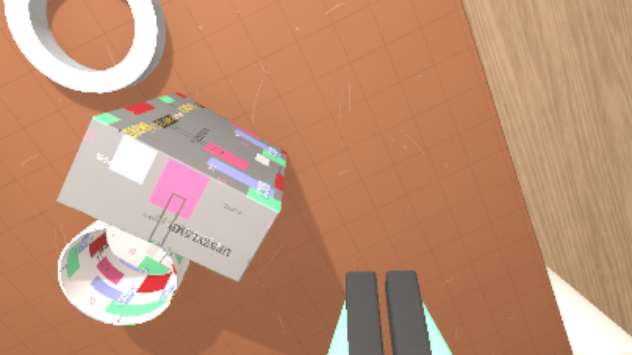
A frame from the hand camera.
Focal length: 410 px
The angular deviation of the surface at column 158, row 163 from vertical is 89°.
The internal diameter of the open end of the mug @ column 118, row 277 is 86 mm.
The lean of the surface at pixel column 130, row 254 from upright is 90°.
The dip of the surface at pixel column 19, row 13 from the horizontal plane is 1°.
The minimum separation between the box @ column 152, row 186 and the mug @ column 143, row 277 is 13 mm.
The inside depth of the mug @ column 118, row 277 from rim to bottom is 80 mm.
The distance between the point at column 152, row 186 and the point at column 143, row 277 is 223 mm.
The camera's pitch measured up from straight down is 16°.
